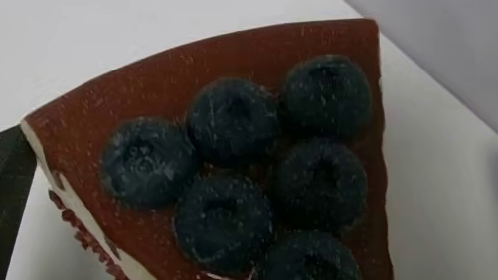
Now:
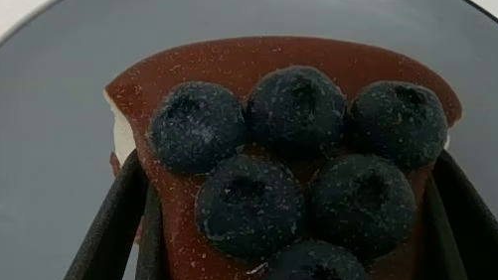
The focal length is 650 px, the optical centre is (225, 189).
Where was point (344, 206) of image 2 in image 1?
on the gripper
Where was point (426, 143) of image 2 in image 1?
on the gripper
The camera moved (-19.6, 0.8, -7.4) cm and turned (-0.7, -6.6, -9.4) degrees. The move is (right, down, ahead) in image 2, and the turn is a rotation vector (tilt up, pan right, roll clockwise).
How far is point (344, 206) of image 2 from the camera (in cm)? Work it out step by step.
In image 1: it moves with the camera, so can't triangulate
Depth by eye ≈ 10.6 cm
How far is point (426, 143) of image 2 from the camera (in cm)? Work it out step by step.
In image 1: it moves with the camera, so can't triangulate
Depth by eye ≈ 11.7 cm
